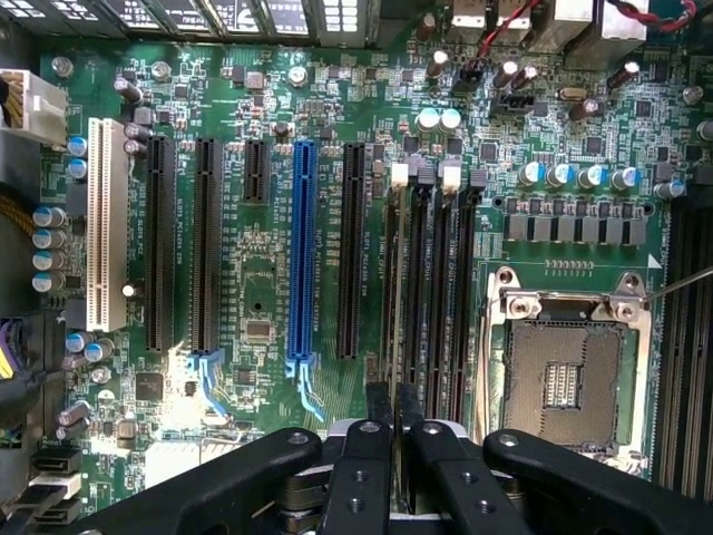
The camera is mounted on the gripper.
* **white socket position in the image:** (106, 224)
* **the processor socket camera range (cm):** 19.1
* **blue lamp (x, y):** no blue lamp in this image
